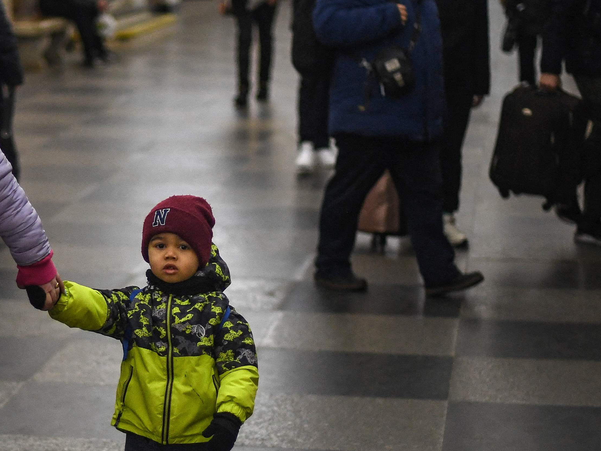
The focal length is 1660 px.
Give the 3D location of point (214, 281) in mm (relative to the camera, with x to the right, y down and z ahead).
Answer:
(-205, 133, 3978)

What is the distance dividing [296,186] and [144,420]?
21.6ft

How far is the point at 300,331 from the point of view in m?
6.84

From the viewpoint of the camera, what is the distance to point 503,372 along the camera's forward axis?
246 inches

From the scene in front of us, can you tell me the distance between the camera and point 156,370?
3.92 metres

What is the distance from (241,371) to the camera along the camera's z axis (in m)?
3.89

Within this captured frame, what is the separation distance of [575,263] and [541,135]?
663 millimetres

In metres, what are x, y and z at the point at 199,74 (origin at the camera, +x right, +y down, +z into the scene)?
(-1.09, -1.62, 17.85)

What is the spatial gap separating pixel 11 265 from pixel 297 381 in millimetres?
2525

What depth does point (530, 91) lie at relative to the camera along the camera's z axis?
8155 millimetres

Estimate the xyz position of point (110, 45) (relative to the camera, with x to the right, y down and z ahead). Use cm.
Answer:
(-245, -233, 2148)

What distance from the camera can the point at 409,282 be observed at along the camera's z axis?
7800mm

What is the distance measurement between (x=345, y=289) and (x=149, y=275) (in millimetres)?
3521

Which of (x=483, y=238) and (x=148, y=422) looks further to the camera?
(x=483, y=238)

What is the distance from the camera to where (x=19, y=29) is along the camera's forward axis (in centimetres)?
1751

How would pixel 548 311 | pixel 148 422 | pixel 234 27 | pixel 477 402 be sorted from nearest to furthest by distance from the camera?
pixel 148 422
pixel 477 402
pixel 548 311
pixel 234 27

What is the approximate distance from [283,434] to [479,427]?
0.66m

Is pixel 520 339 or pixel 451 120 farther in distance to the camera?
pixel 451 120

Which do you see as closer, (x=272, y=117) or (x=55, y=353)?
(x=55, y=353)

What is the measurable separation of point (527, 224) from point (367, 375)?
324 centimetres

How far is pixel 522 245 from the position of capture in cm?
865

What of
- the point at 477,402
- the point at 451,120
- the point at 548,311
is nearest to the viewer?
the point at 477,402

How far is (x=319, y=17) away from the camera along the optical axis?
7.22 meters
